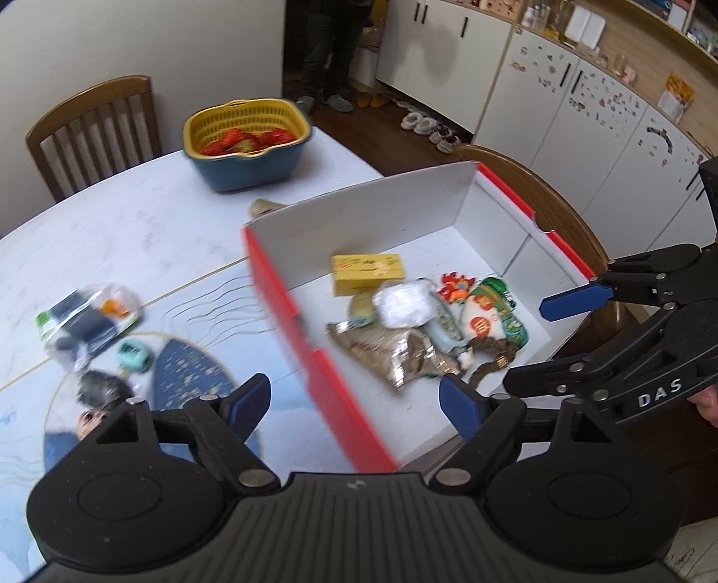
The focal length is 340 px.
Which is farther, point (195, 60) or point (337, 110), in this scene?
point (337, 110)

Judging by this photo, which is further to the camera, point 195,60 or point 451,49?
point 451,49

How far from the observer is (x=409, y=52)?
6.110 ft

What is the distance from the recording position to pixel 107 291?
0.27 metres

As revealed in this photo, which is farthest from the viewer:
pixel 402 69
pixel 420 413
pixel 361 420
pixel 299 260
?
pixel 402 69

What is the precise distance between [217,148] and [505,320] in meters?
0.44

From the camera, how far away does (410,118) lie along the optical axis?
6.938 ft

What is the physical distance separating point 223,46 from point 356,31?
3.808ft

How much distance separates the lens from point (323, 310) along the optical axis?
1.133ft

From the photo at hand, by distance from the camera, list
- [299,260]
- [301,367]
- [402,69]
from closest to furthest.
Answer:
[301,367] → [299,260] → [402,69]

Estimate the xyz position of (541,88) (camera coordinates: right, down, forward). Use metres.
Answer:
(0.991, -1.120, 1.321)

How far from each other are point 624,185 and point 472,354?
1646 millimetres

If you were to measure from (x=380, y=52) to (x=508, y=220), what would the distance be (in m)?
2.46

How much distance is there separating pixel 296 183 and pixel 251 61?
94.1 cm

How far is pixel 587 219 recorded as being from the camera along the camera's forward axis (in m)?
1.50

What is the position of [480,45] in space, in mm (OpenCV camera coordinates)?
(733, -1477, 1448)

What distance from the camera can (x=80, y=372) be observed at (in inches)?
10.27

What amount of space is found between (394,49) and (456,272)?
2358 millimetres

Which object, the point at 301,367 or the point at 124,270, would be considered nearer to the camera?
the point at 301,367

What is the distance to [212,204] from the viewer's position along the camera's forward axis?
41.7 cm

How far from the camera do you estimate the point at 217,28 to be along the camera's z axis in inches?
31.27

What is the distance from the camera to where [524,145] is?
1.61 meters

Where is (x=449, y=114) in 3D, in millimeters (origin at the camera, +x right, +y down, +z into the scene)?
(625, -1222, 1923)
